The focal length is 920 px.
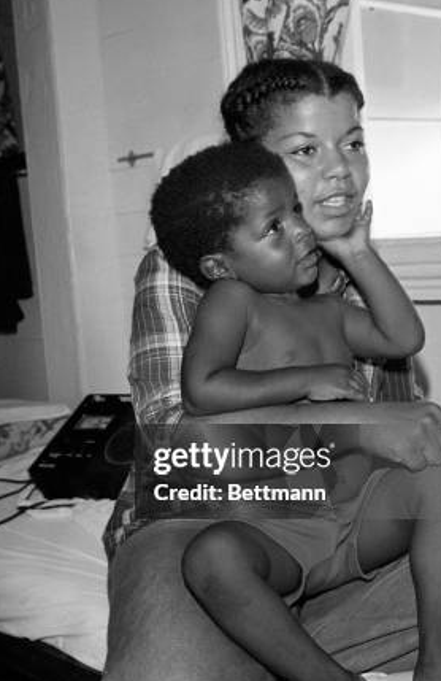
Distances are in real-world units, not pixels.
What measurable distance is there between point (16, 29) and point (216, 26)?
77 cm

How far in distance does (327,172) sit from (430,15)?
129cm

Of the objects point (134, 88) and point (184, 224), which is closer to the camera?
point (184, 224)

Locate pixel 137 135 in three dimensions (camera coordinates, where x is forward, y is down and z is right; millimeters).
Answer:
(2697, -607, -247)

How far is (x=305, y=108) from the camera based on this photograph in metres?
1.17

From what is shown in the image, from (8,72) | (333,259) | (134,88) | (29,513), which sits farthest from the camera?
(8,72)

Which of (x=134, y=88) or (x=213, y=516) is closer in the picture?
(x=213, y=516)

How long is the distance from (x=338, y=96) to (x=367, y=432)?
473 mm

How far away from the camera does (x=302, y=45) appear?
1.95 meters

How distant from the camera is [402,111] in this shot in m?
2.25

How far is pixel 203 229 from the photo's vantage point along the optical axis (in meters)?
1.17

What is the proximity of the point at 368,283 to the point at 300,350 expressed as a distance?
13 centimetres

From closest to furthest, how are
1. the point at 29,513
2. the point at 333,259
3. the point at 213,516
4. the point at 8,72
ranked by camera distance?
the point at 213,516 < the point at 333,259 < the point at 29,513 < the point at 8,72

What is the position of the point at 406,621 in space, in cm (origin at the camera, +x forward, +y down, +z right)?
(103, 31, 21)

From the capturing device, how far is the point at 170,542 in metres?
1.03

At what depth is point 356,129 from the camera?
1189 millimetres

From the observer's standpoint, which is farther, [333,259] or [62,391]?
[62,391]

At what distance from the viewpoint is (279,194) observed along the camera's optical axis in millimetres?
1145

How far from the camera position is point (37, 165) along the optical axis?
282 centimetres

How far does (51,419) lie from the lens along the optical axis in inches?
98.2

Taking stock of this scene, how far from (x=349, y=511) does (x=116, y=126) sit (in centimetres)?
199

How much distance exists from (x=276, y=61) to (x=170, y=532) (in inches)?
25.2

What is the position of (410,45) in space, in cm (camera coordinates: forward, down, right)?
(226, -74, 47)
